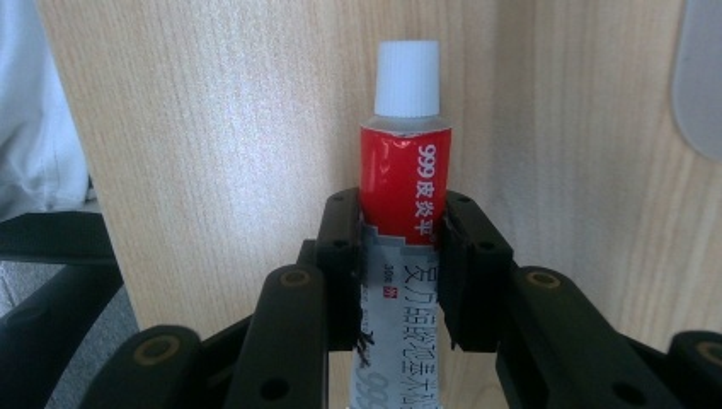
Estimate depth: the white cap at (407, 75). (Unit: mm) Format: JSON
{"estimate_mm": 78}

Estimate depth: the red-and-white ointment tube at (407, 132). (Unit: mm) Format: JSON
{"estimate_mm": 78}

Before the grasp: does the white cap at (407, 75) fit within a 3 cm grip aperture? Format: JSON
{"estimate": true}

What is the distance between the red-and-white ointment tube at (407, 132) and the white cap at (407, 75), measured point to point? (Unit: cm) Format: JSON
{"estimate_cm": 1.2}

